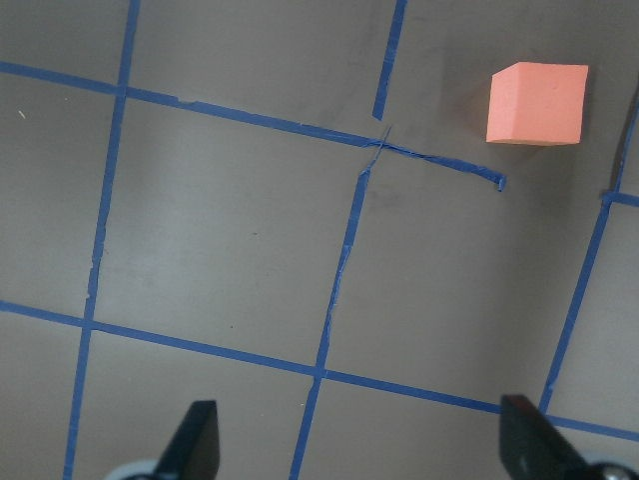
How big is the gap between the gripper tips and the orange block at (535, 97)?
roughly 324mm
